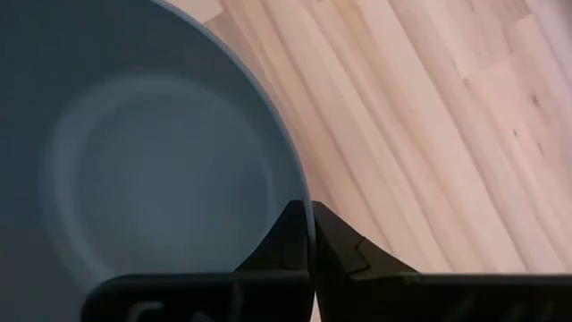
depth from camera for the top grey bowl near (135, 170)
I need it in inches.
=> ~5.8 inches
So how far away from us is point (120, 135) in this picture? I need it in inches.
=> ~5.7 inches
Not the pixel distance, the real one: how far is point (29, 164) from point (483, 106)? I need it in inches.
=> ~12.3 inches
